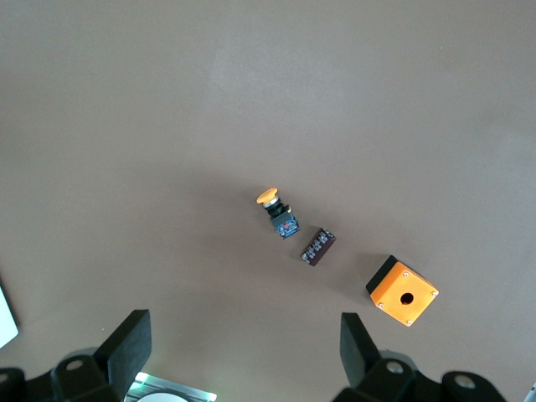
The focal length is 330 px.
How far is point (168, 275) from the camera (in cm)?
58.4
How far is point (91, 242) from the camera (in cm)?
57.3
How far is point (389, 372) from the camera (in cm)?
10.2
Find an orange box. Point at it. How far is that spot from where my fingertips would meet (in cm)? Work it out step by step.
Where the fingertips would meet: pixel (248, 320), depth ≈ 16.4 cm
Orange box: pixel (399, 291), depth ≈ 51.2 cm
Forward = object depth - fingertip depth = 51.2 - 16.4 = 34.8 cm
Right of the fingertips ≈ 21.6 cm
Down from the fingertips ≈ 8.1 cm
Total distance = √(forward² + right² + down²) = √(34.8² + 21.6² + 8.1²) = 41.8 cm
